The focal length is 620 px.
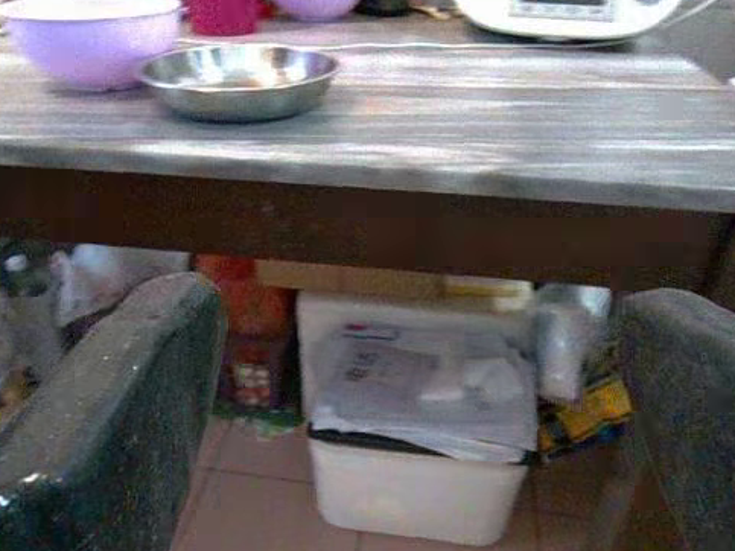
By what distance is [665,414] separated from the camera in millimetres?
87

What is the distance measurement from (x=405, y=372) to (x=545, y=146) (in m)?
0.53

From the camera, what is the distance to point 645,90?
55.8 cm

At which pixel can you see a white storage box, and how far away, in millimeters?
(416, 495), 882 millimeters

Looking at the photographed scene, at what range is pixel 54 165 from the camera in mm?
418

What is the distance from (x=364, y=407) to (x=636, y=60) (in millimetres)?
537

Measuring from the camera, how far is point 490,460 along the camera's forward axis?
80.5cm

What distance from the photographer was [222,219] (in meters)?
0.45

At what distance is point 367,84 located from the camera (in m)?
0.55

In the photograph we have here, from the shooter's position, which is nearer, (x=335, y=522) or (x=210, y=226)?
(x=210, y=226)

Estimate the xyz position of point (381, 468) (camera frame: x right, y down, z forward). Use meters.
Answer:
(0.020, 0.269, 0.860)

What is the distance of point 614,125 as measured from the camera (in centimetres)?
46.1

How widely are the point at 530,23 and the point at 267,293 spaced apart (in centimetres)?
59.3

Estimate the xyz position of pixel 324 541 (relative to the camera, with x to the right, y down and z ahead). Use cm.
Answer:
(-6.5, 41.1, 95.1)

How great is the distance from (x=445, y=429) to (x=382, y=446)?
0.09 meters

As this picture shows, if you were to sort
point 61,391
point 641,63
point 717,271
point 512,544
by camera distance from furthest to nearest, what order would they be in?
point 512,544
point 641,63
point 717,271
point 61,391

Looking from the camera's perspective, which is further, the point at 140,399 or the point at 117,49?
the point at 117,49

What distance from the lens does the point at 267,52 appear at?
528 mm
